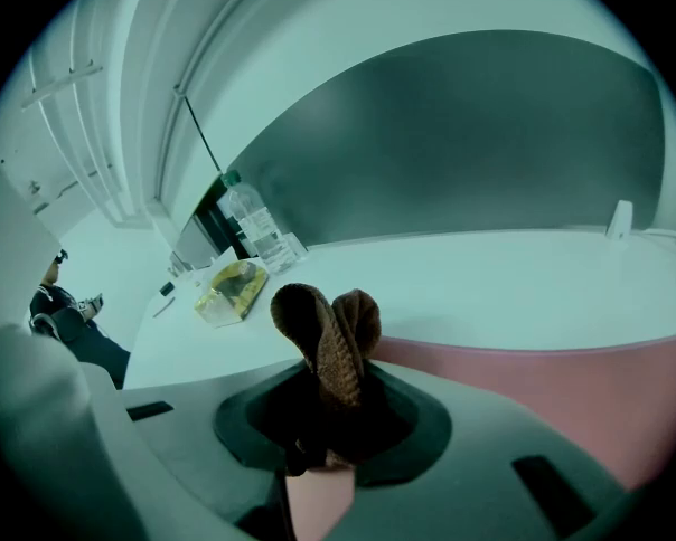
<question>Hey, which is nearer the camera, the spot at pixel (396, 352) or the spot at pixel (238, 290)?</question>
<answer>The spot at pixel (396, 352).</answer>
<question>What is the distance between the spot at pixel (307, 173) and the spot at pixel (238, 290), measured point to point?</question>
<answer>Roughly 23.1 centimeters.</answer>
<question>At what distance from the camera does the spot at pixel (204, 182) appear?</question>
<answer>Roughly 85.5 centimeters.</answer>
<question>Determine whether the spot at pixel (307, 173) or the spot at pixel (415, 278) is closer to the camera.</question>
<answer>The spot at pixel (415, 278).</answer>
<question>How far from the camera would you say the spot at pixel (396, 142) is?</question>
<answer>Roughly 17.2 centimeters.</answer>
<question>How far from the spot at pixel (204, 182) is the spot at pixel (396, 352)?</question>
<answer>Roughly 133.0 centimeters.</answer>
